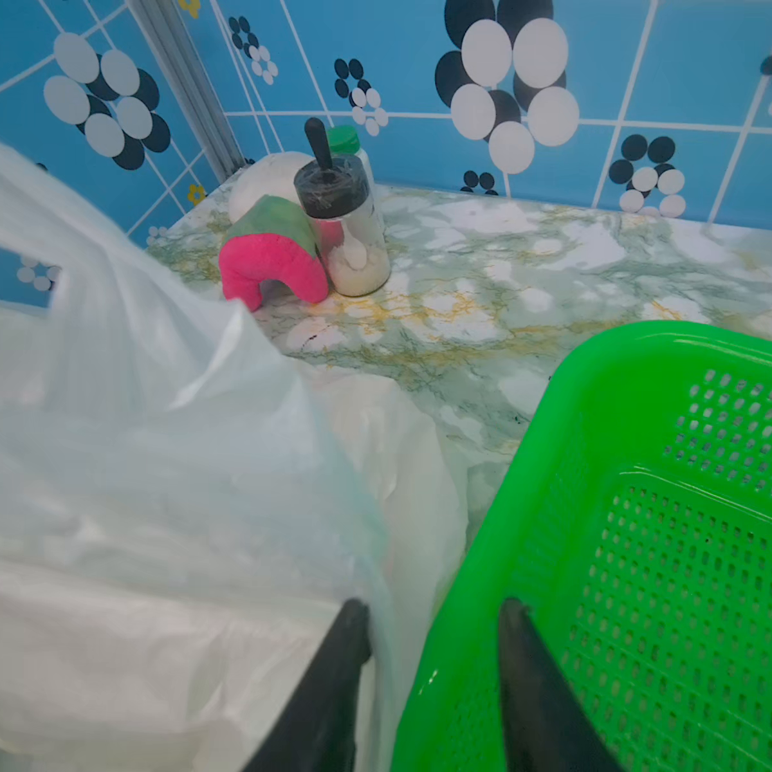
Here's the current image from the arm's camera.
**Where does the plush toy at 272,239 sit relative to the end effector, in its frame, along all three axes? Answer in a sentence.**
Using the gripper's own axes, the move from the fingertips to the plush toy at 272,239 is 139 mm to the left, 13 mm up and 347 mm forward.

